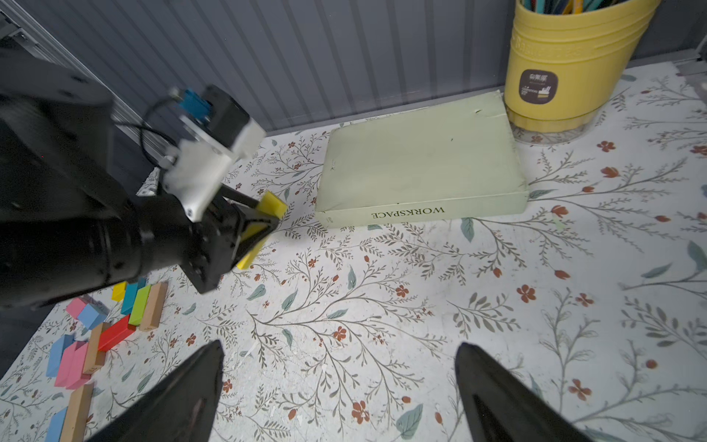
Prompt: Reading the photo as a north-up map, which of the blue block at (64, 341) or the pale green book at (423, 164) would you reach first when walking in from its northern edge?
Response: the pale green book

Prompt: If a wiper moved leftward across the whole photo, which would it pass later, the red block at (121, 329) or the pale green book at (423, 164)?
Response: the red block

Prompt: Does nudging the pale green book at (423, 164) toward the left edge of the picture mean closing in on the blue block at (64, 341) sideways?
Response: yes

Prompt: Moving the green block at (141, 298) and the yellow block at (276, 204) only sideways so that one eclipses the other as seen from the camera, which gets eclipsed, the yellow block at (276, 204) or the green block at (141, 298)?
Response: the green block

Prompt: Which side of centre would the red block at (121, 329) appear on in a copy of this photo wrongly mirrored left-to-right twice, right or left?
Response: left

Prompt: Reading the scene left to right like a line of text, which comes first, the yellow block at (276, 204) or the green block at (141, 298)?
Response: the green block

